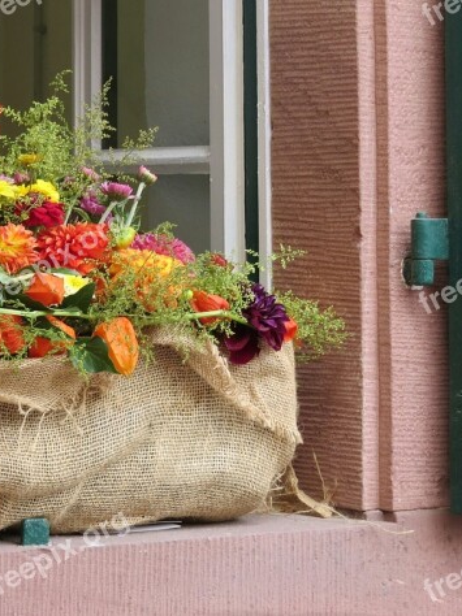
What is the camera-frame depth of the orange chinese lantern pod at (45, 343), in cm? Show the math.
Edges: (53, 316), (31, 357)
Physical size parallel to the image plane ≈ 7.3 cm
Apparent size = √((53 - 31)² + (357 - 316)²) = 47 px
Focal length ≈ 1450 px
Depth = focal length · physical size / apparent size = 1450 · 7.3 / 47 = 225.2 cm
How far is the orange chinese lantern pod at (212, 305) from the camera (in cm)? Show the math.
Edges: (192, 306), (229, 306)
Physical size parallel to the image plane ≈ 6.1 cm
Apparent size = 229 - 192 = 37 px
Depth = focal length · physical size / apparent size = 1450 · 6.1 / 37 = 239.1 cm
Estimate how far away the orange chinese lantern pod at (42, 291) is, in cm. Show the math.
Edges: (30, 281), (64, 296)
Physical size parallel to the image plane ≈ 5.7 cm
Apparent size = √((64 - 30)² + (296 - 281)²) = 37 px
Depth = focal length · physical size / apparent size = 1450 · 5.7 / 37 = 223.4 cm
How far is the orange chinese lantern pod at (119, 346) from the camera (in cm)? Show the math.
Edges: (103, 322), (133, 372)
Physical size parallel to the image plane ≈ 9.1 cm
Apparent size = √((133 - 103)² + (372 - 322)²) = 58 px
Depth = focal length · physical size / apparent size = 1450 · 9.1 / 58 = 227.5 cm
